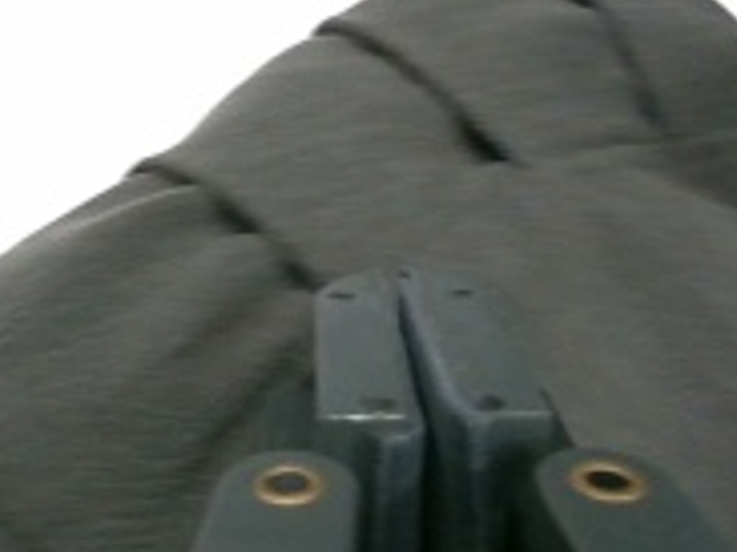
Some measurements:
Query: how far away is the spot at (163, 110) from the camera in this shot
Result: 226 mm
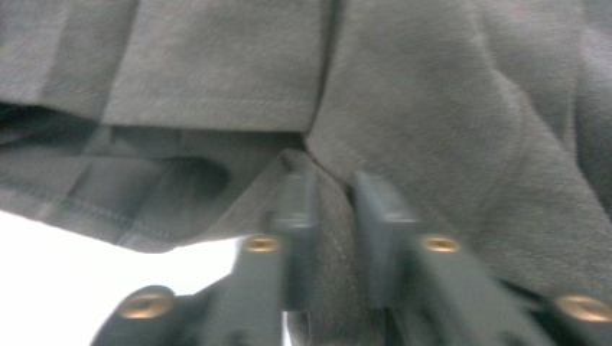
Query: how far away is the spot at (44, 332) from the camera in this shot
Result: 162 mm
